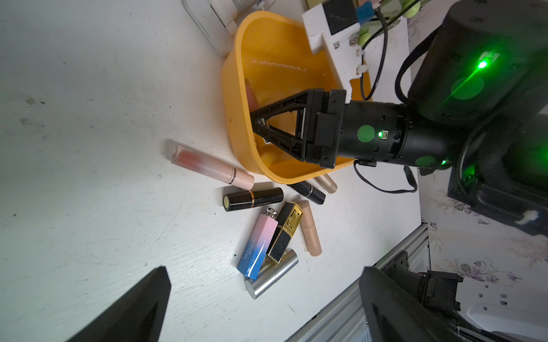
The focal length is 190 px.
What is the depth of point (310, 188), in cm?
28.7
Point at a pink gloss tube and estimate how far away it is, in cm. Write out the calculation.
Location: (198, 163)
Edges: (173, 153), (252, 184)
Apparent size = sqrt((252 - 173)**2 + (184 - 153)**2) = 85 px
Physical size ~ 8.9 cm
Distance from the camera = focal length * physical size / apparent size = 190 * 8.9 / 85 = 19.9 cm
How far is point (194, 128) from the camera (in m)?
0.208
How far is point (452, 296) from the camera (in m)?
0.370
